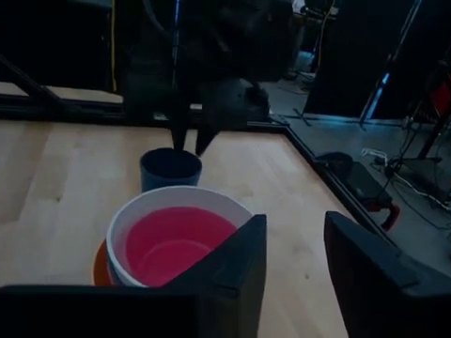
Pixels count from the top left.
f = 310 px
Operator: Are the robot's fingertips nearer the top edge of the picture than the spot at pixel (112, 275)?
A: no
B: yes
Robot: B
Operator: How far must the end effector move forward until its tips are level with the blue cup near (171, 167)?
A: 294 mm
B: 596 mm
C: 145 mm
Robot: A
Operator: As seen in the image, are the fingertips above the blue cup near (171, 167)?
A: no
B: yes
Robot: A
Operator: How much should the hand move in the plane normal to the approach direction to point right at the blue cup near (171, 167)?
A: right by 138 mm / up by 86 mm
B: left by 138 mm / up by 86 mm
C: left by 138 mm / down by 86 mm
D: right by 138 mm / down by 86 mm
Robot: C
